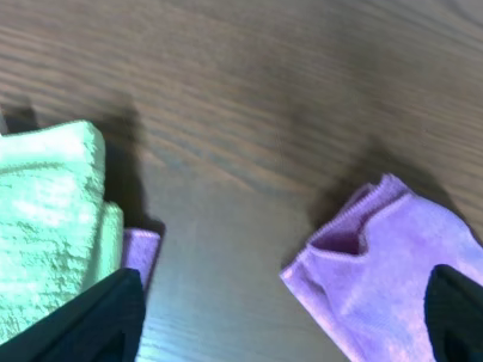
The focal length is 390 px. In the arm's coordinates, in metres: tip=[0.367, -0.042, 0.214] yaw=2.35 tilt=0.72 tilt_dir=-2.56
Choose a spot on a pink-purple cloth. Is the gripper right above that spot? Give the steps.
Pink-purple cloth: pixel (140, 240)
Spot straight below the gripper: (230, 256)
Offset right in the image ≈ -0.067 m
Offset up in the image ≈ 0.011 m
Image right, in the arm's axes = (cos(yaw), sin(yaw)) = (cos(2.35), sin(2.35)) = (-0.703, 0.711)
Image up, in the arm's axes = (-sin(yaw), cos(yaw)) = (-0.711, -0.703)
Move = offset right × image right + offset up × image up = -0.067 × (-0.703, 0.711) + 0.011 × (-0.711, -0.703) = (0.039, -0.055) m
New position = tip + move = (0.367, -0.042) + (0.039, -0.055) = (0.406, -0.097) m
Distance to move = √(0.039² + (-0.055)²) = 0.067 m
Lined up (within 0.02 m)? 0.067 ≥ 0.02, so no
